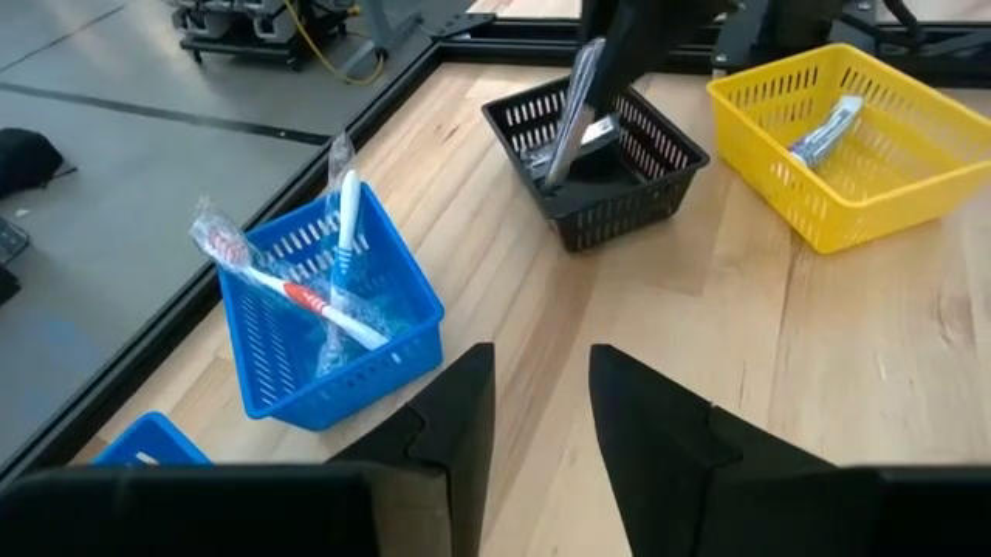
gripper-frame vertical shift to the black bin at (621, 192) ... 0.1cm up
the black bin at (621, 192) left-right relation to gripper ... Right
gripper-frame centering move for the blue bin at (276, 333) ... 15.9cm left, 8.9cm down
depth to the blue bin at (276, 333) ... 33.1cm
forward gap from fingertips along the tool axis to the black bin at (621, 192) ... 22.3cm
